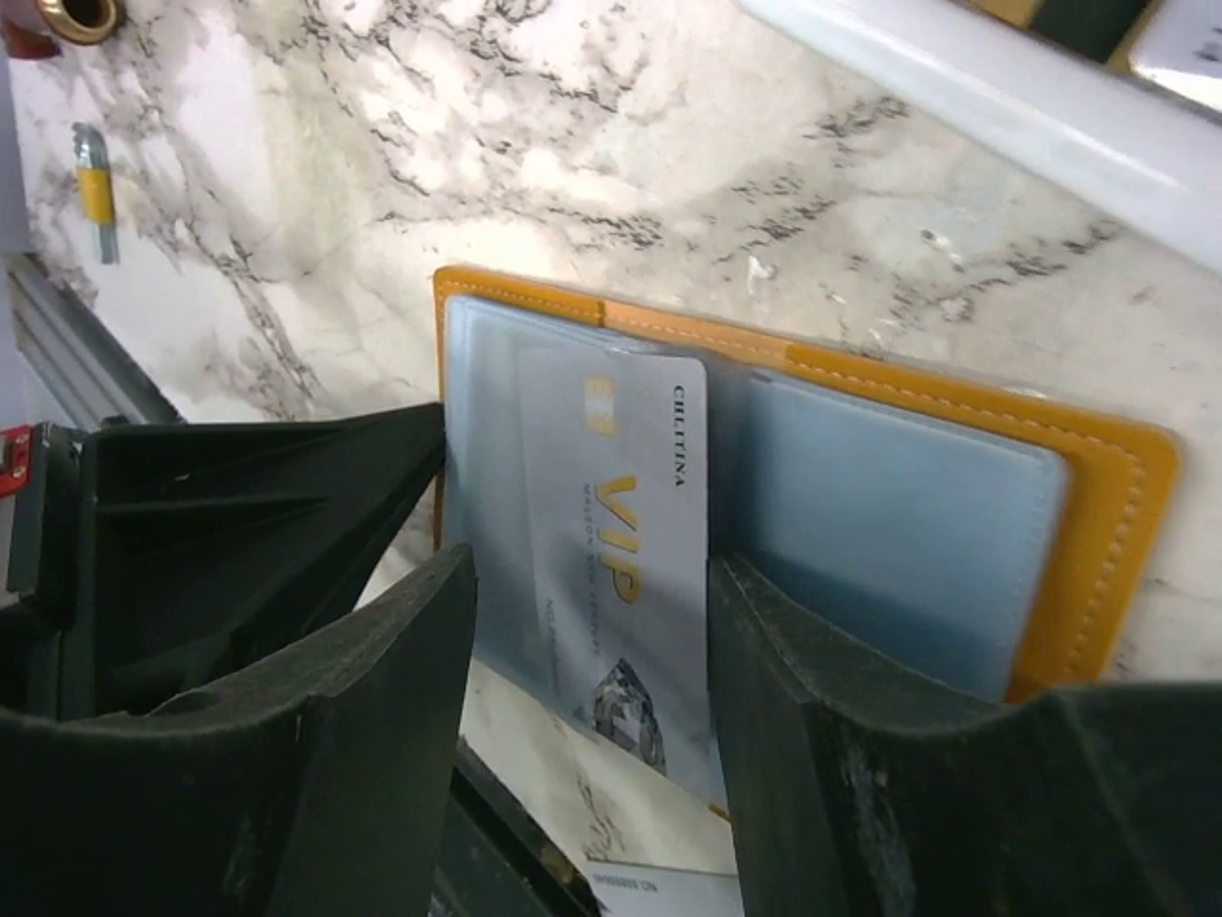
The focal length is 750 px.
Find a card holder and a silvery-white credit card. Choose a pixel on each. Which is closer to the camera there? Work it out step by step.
Card holder: at (1121, 463), depth ≈ 9.9 cm
Silvery-white credit card: at (613, 421), depth ≈ 14.5 cm
Depths: 9.9 < 14.5
Closer to the camera: card holder
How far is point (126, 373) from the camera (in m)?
0.397
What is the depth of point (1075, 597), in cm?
10.6
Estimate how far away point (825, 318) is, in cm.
12.8
